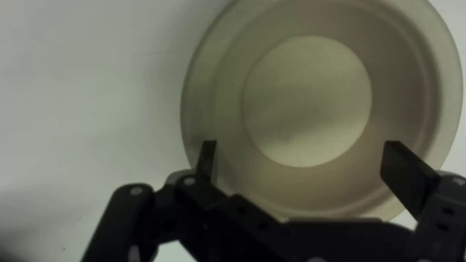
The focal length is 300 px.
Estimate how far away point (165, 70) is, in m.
0.192
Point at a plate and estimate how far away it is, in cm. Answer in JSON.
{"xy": [310, 95], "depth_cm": 20.4}
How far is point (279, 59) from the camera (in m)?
0.196
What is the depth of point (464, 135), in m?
0.220
